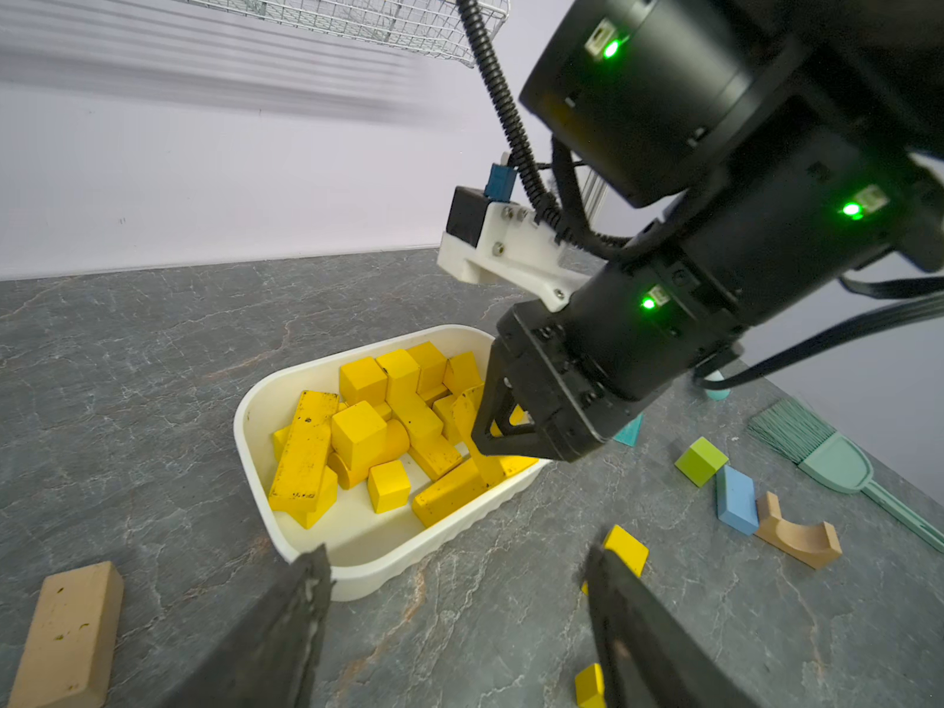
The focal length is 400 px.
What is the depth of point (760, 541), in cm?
36.8
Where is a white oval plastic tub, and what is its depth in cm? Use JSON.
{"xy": [374, 544], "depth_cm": 29.2}
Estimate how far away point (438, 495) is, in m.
0.31
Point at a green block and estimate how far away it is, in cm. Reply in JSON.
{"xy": [704, 458], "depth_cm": 39.2}
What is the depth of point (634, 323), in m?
0.15
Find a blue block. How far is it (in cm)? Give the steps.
Pixel: (732, 482)
Edges: (734, 469), (739, 530)
Apparent size = sqrt((739 - 734)^2 + (530 - 469)^2) = 61 px
Real size: about 5.8 cm
Depth = focal length * real size / apparent size = 400 * 5.8 / 61 = 38.0 cm
